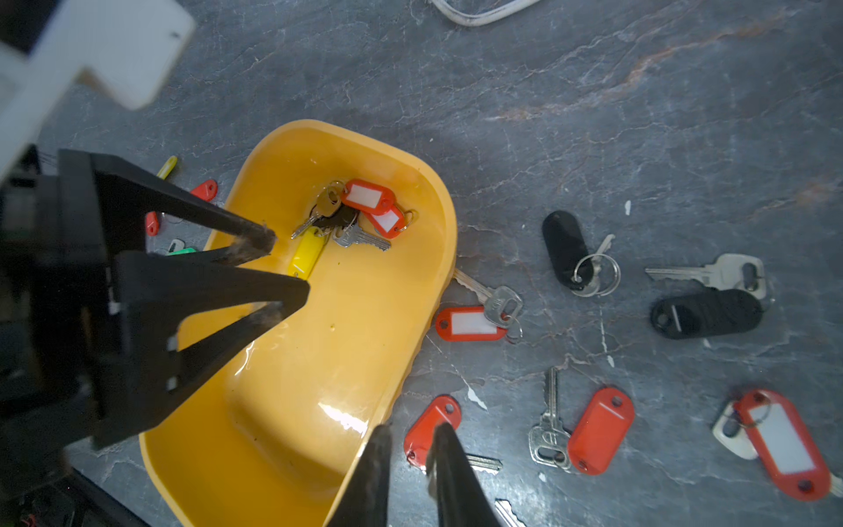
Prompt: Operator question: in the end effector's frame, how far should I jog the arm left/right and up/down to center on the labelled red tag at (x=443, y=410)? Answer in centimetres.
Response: It's 2.0 centimetres right and 8.8 centimetres down.

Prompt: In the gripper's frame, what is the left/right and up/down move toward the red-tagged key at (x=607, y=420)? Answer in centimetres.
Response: Shift 11.3 centimetres right and 6.6 centimetres down.

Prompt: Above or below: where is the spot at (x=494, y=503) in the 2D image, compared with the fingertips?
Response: The spot at (x=494, y=503) appears below the fingertips in the 2D image.

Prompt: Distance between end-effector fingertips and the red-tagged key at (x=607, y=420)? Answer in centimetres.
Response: My estimate: 14.1 centimetres.

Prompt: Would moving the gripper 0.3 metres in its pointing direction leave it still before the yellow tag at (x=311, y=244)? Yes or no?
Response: no

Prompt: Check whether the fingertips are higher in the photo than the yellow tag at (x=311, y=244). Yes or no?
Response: No.

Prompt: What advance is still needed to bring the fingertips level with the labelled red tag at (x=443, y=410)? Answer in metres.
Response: 0.077 metres more.

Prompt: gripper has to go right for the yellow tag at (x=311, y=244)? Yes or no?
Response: no

